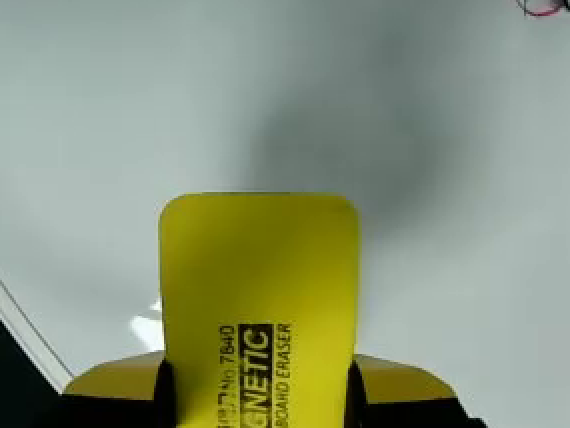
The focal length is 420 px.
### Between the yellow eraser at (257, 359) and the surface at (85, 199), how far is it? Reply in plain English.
My estimate is 141 mm.

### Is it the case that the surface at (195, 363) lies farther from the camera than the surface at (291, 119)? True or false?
False.

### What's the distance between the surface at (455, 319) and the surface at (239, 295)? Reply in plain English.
approx 151 mm

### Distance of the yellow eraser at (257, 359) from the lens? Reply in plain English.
About 95 mm from the camera.

